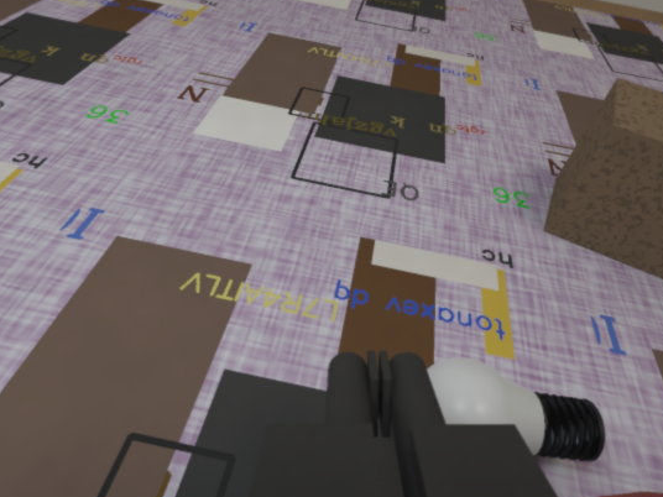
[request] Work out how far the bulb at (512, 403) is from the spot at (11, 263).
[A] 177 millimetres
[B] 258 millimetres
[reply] [B]
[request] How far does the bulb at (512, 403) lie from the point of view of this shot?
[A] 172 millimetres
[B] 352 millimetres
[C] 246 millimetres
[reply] [A]
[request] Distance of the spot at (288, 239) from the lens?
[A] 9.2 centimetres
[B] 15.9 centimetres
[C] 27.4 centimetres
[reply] [C]
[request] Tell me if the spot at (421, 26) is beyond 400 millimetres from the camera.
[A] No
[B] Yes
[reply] [B]
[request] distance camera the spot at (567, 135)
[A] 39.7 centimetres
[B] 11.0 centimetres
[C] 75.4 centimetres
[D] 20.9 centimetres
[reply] [A]
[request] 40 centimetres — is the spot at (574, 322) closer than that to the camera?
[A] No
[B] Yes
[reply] [B]
